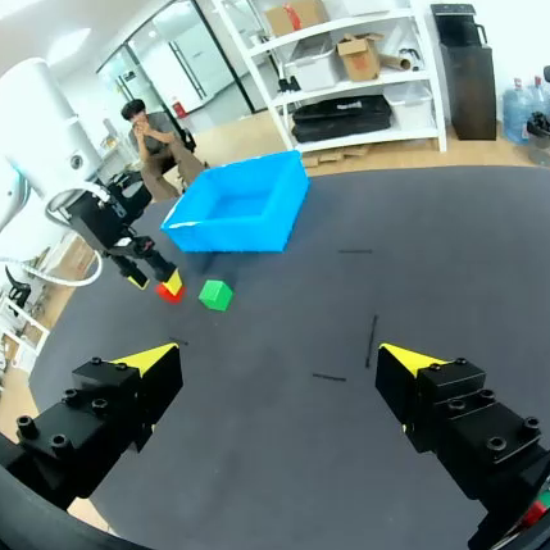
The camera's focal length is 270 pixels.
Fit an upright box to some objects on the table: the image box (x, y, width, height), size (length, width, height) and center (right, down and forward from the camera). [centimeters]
1. green cube: [199, 281, 34, 31]; [3.5, 3.2, 2.7]; [-7.9, 3.2, 37.1] cm

